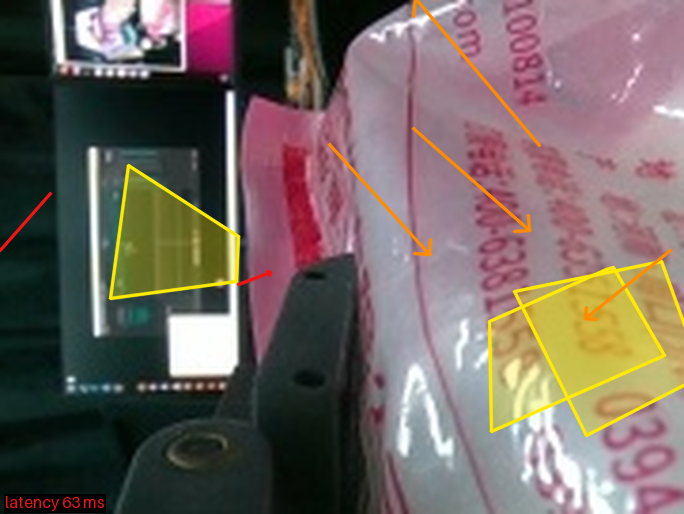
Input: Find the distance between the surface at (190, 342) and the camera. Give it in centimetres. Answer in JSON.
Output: {"value_cm": 169}
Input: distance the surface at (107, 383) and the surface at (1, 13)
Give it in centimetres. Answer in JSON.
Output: {"value_cm": 82}
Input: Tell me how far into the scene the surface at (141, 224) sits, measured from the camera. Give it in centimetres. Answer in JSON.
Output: {"value_cm": 169}
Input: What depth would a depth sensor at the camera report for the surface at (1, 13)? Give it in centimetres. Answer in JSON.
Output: {"value_cm": 186}
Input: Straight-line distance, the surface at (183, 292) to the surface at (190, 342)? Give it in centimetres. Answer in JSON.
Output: {"value_cm": 10}
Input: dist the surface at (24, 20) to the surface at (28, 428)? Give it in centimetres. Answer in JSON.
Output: {"value_cm": 89}
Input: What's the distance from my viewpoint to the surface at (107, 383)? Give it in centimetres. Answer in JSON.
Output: {"value_cm": 170}
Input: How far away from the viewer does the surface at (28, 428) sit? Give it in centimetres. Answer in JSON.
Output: {"value_cm": 188}
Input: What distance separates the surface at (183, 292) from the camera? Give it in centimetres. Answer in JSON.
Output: {"value_cm": 169}
